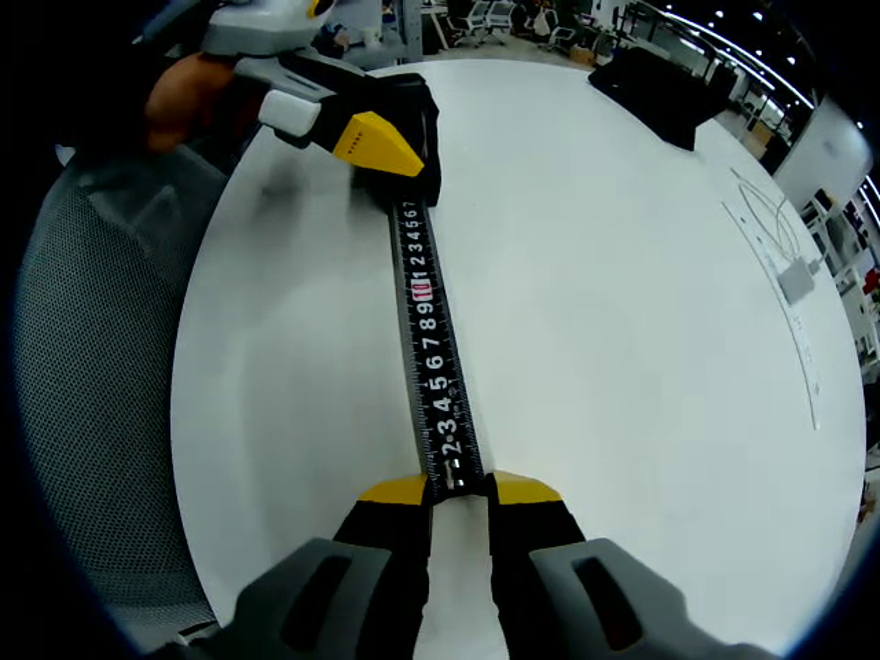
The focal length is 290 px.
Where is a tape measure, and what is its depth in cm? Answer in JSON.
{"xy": [437, 392], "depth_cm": 12.6}
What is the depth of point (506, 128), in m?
0.24
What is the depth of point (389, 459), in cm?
12.9
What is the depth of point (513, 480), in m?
0.10
